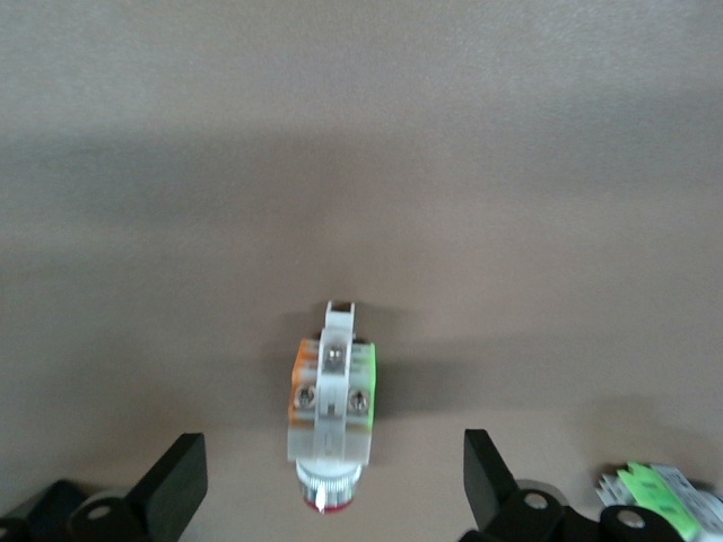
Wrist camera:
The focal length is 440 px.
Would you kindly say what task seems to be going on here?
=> Probably picking up a switch-like part
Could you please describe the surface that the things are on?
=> A plain, greyish-brown flat surface
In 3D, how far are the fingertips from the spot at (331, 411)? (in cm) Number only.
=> 2.2
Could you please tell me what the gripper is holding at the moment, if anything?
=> Nothing
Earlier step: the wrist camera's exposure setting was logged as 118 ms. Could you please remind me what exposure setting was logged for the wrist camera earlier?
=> 118 ms
